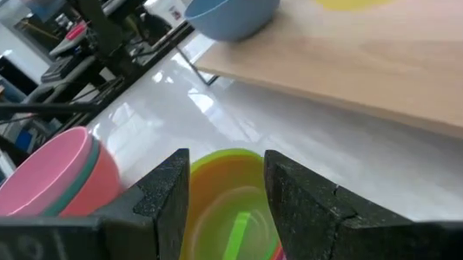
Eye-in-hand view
<question>Does the end effector have to travel left to line up with the pink bowl at (33, 184)?</question>
<answer>yes</answer>
<question>Does the end effector have to travel left to line up with the blue bowl at (229, 10)?</question>
<answer>no</answer>
<question>How far is the pink bowl at (33, 184) beyond where the jaws currently end, along the gripper axis?</question>
<answer>24 centimeters</answer>
<question>If the gripper moves 64 centimeters in the direction it points, is it still short of the blue bowl at (229, 10), or not?</question>
<answer>no</answer>
